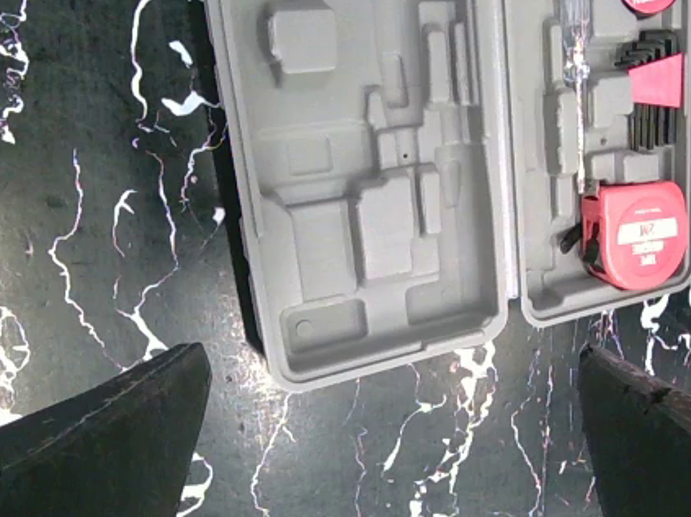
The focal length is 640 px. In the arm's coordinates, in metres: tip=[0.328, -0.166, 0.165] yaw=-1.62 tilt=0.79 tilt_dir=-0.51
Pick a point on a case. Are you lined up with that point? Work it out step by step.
Case: at (399, 103)
Spot straight below the gripper: (262, 272)
Offset right in the image ≈ 0.068 m
Offset up in the image ≈ 0.072 m
Image right, in the arm's axes = (cos(yaw), sin(yaw)) = (cos(-1.62), sin(-1.62)) = (-0.049, -0.999)
Image up, in the arm's axes = (-sin(yaw), cos(yaw)) = (0.999, -0.049)
Move = offset right × image right + offset up × image up = 0.068 × (-0.049, -0.999) + 0.072 × (0.999, -0.049) = (0.069, -0.071) m
Goal = tip + move = (0.328, -0.166) + (0.069, -0.071) = (0.397, -0.237) m
Length of the move = √(0.069² + (-0.071)²) = 0.099 m
Lined up (within 0.02 m)? 0.099 ≥ 0.02, so no
